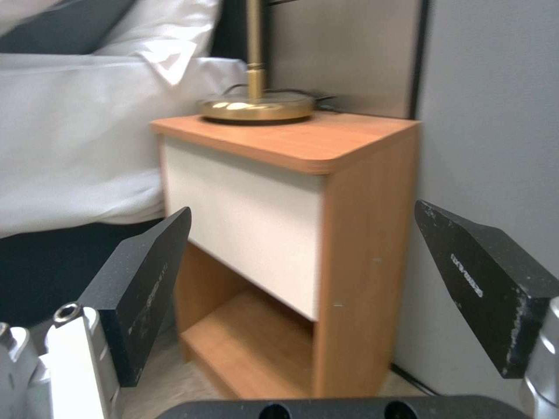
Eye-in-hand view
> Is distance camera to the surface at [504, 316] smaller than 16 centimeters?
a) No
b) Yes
b
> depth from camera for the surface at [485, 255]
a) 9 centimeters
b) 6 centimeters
a
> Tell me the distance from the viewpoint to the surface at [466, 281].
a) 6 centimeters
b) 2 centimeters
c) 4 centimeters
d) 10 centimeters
d
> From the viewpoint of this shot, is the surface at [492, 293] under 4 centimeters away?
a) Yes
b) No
b
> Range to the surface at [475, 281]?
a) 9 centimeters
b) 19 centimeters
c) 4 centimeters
a
